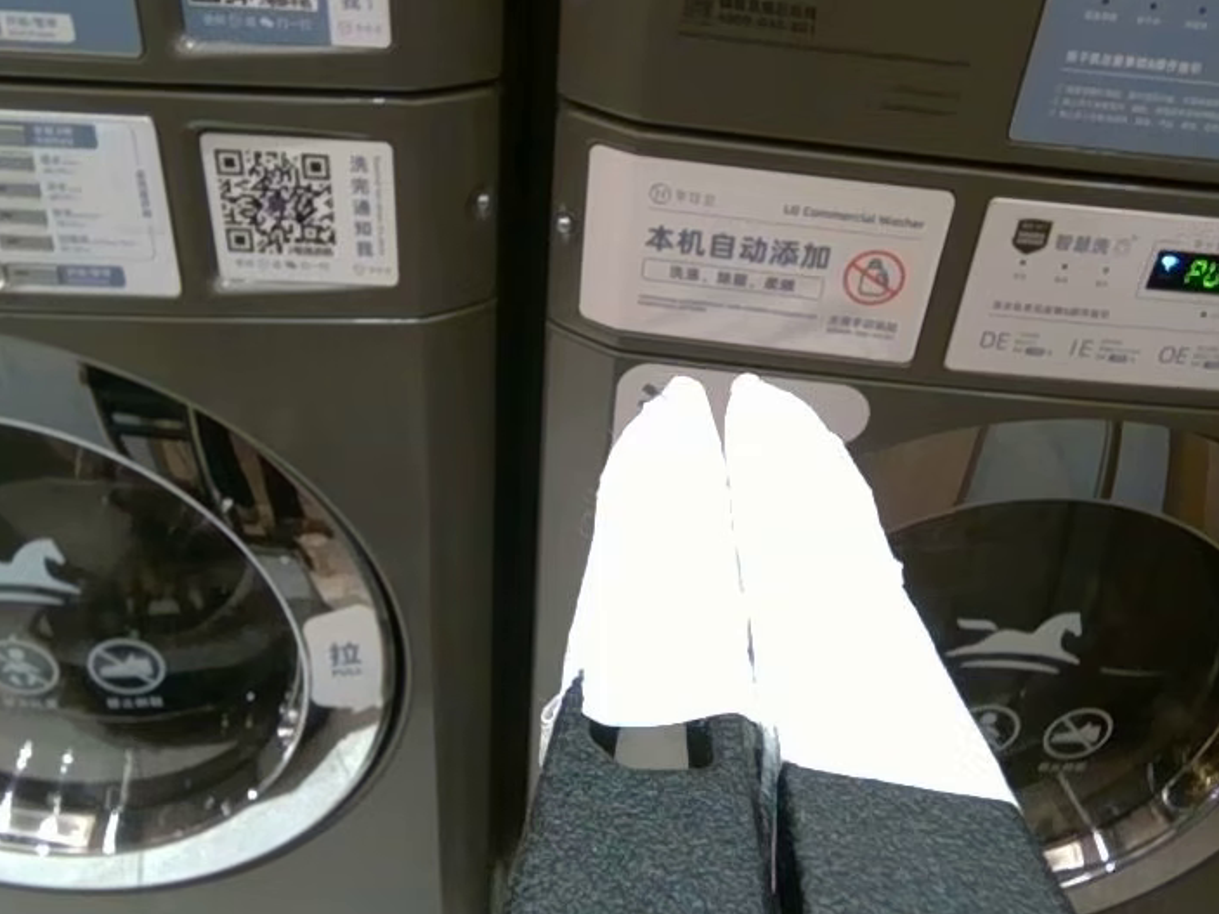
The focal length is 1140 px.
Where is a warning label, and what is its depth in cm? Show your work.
Position in the image: (741, 255)
Opposite edges: (585, 234), (930, 280)
Size in pixels = √((930 − 585)² + (280 − 234)²) = 348 px
Physical size ≈ 18.8 cm
Distance = focal length × physical size ÷ size in pixels = 1140 × 18.8 ÷ 348 = 61.6 cm
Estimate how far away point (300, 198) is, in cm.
61.0
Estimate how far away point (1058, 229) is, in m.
0.59
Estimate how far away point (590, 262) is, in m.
0.63
